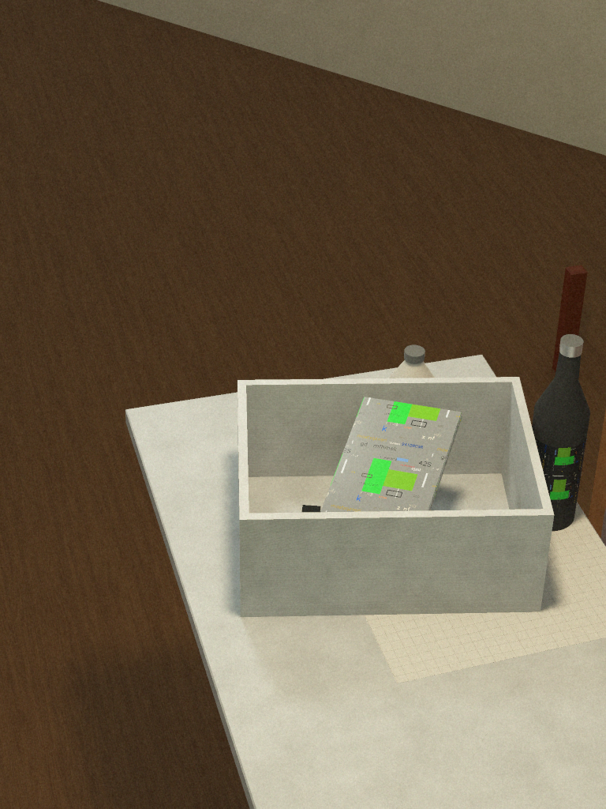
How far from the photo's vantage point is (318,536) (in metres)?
2.060

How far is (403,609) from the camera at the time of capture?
214.3 centimetres

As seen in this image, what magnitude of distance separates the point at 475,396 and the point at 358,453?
0.679 feet

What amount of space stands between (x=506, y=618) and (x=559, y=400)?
301 mm

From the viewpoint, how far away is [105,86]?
5.496 m

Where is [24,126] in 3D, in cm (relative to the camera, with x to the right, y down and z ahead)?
(-90.7, -90.2, 525.1)

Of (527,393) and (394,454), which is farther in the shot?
(527,393)

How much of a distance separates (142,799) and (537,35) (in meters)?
2.965

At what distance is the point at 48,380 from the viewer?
4.135 meters

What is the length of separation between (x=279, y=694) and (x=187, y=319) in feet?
7.968

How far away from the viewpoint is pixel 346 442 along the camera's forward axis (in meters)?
2.337

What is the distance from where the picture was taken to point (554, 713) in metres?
2.013

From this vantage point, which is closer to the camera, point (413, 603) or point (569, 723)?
point (569, 723)

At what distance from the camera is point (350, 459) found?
220.4cm

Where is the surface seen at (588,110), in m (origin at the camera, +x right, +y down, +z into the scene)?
(0.903, -0.930, 5.111)

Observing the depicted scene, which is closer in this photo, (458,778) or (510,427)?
(458,778)

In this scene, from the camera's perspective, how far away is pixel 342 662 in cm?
207.7

